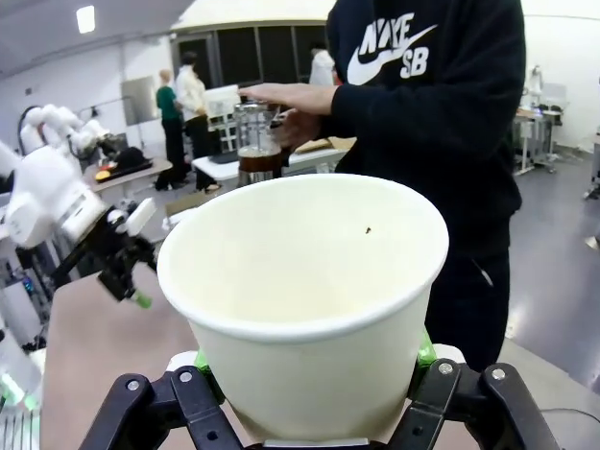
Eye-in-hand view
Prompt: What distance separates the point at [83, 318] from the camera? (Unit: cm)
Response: ~68.9 centimetres

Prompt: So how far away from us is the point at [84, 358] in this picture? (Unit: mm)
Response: ~566 millimetres

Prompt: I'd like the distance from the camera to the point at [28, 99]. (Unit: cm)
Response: ~425.4 centimetres

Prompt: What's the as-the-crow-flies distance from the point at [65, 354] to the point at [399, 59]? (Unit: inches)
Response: ~32.5 inches

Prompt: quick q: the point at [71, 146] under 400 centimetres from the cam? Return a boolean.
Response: True

